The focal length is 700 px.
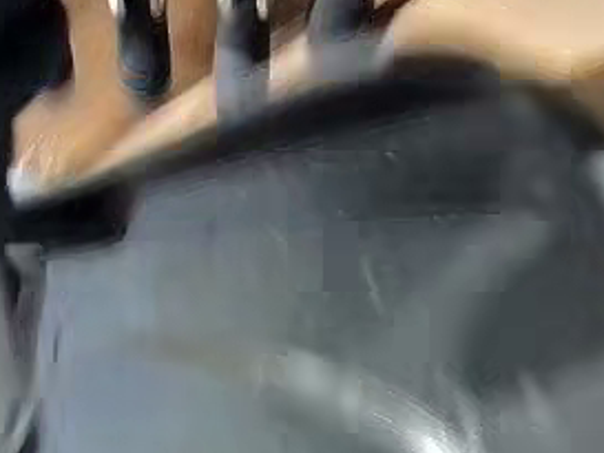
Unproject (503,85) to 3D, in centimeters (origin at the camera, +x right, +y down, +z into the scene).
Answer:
(5.3, -3.8, 19.4)

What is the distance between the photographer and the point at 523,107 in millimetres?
192

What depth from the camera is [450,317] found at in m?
0.197

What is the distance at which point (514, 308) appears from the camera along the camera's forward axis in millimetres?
187

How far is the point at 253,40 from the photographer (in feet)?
0.658

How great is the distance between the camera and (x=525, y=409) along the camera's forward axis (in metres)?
0.183

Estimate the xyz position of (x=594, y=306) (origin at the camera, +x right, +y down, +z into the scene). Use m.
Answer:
(0.065, 0.017, 0.176)

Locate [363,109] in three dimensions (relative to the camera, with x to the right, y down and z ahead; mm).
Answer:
(18, -36, 214)

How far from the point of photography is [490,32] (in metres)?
0.199

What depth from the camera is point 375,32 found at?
21.6 cm

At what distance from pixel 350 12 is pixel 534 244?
0.254 feet

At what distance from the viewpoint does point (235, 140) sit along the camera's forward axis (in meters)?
0.242

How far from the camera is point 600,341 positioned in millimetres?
174

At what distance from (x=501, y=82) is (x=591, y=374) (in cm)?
7.5
